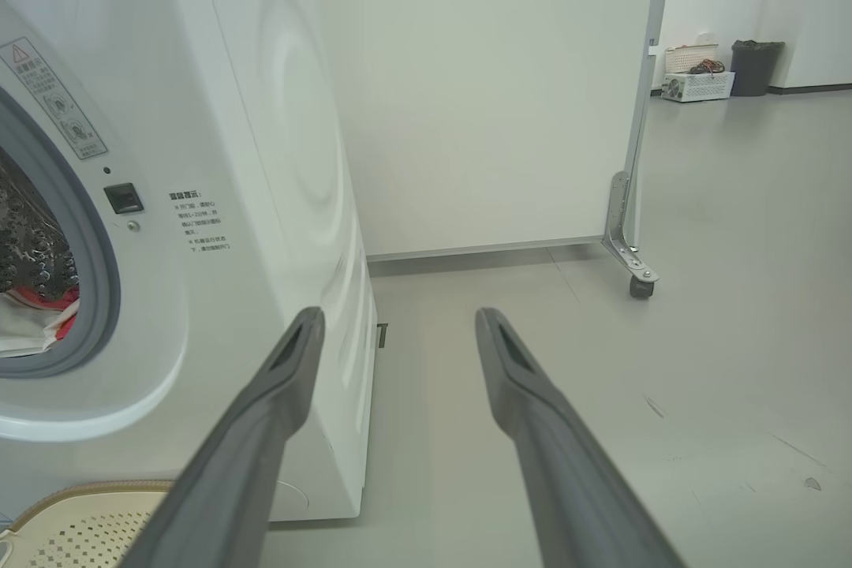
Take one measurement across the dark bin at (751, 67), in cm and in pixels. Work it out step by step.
Actual size ~ 29.9 cm
Edges: (730, 67), (773, 69)
Size in the image = sqrt((773 - 730)**2 + (69 - 67)**2) = 43 px
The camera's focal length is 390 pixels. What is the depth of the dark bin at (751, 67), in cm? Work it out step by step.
Distance = focal length * actual size / size in the image = 390 * 29.9 / 43 = 271.2 cm
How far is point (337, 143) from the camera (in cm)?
60.6
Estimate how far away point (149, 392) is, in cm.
38.1
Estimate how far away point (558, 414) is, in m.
0.074
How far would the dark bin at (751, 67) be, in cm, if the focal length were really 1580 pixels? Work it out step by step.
Distance = focal length * actual size / size in the image = 1580 * 29.9 / 43 = 1098.7 cm
